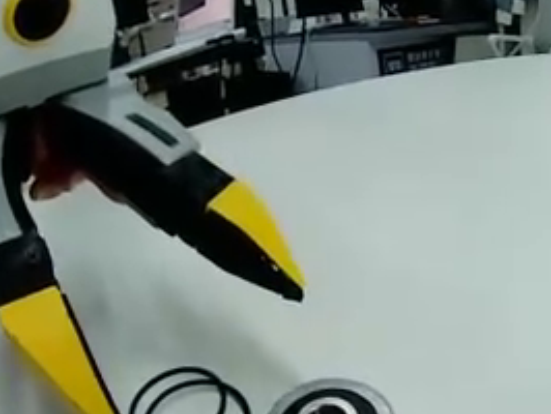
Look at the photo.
**Question:** Estimate the distance from the camera to the surface at x=270, y=305. Measure in inches. Digits only.
**Answer:** 8.4

**Question:** Which has the larger depth value, the surface at x=402, y=344 or the surface at x=299, y=129?
**Answer:** surface at x=299, y=129

**Question:** Where along the depth axis is the surface at x=525, y=290, counting from the camera? Measure in inches. Digits only.
**Answer:** 7.1

**Question:** How far does the camera sit from the surface at x=313, y=179? Measure in inches. Digits only.
**Answer:** 14.0

**Question:** Compute the depth of the surface at x=527, y=52 in camera coordinates. Measure in inches. Digits only.
**Answer:** 80.0

**Question:** Where along the depth axis is the surface at x=378, y=40, counting from the camera? Measure in inches. Digits only.
**Answer:** 75.6

